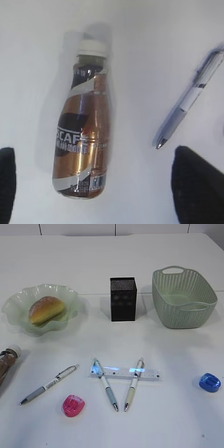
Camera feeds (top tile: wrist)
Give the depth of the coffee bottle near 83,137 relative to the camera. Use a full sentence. Along the camera's viewing axis, the coffee bottle near 83,137 is 11.1 inches out.
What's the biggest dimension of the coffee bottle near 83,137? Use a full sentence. Measured end to end, the coffee bottle near 83,137 is approximately 6.4 inches.
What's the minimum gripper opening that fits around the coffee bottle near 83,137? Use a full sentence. The coffee bottle near 83,137 is approximately 2.2 inches in width.
